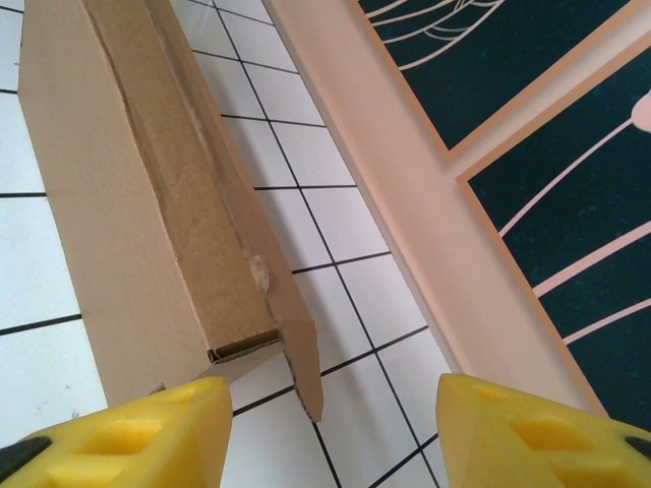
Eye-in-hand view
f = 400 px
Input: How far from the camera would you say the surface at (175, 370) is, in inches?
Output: Around 6.7 in.
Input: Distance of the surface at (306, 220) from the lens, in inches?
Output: Around 17.5 in.
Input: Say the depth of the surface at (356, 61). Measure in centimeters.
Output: Around 55.8 cm.
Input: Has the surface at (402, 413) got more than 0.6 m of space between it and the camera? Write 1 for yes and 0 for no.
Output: 0
